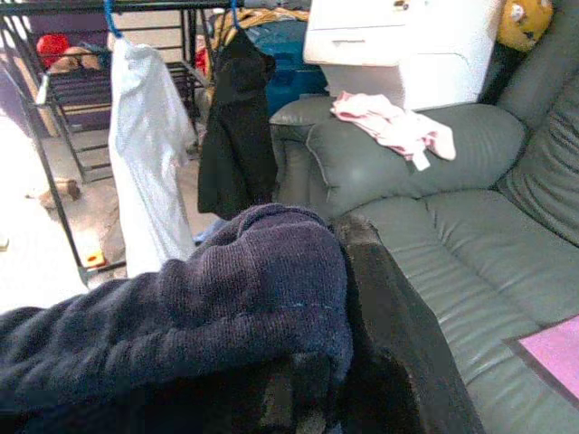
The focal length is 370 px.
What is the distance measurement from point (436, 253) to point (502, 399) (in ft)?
0.917

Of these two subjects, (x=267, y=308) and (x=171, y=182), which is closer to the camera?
(x=267, y=308)

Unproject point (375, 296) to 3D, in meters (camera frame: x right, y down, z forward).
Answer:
(0.015, 0.014, 0.064)

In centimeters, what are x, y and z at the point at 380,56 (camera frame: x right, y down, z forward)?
(21.7, -37.2, 87.2)

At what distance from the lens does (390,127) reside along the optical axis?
32.94 inches

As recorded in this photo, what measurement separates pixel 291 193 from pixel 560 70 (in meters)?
0.749

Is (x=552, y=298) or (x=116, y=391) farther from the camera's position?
(x=552, y=298)

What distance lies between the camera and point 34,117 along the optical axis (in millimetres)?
1071

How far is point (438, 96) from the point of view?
965 mm

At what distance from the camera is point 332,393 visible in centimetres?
6.2

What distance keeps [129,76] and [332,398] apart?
708 millimetres

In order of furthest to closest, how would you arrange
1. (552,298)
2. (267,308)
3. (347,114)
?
(347,114) → (552,298) → (267,308)

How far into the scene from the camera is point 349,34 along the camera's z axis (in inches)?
36.44

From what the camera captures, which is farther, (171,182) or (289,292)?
(171,182)

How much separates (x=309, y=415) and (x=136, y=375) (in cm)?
3.4

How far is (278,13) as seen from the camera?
1279mm

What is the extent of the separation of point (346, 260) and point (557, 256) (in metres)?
0.897

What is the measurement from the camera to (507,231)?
0.830 m

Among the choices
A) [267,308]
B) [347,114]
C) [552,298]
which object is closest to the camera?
[267,308]

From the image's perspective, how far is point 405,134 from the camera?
2.734 ft

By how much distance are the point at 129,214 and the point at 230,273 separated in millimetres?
715

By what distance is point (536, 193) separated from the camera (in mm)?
894

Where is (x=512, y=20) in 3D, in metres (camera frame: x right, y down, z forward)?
(0.584, -0.504, 0.960)
